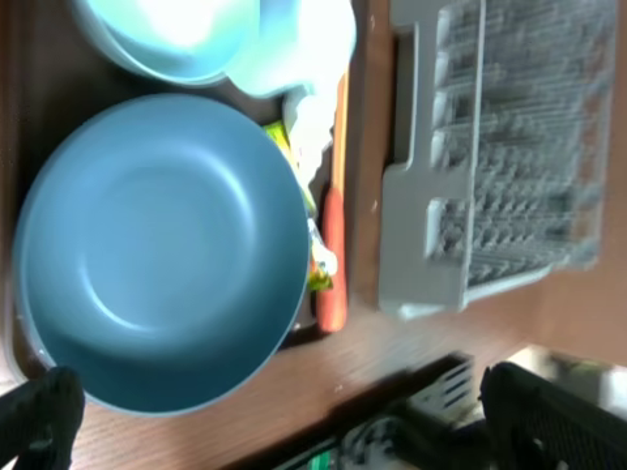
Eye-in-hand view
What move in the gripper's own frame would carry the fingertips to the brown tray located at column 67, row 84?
left: 5.2 inches; up: 1.7 inches; forward: 8.0 inches
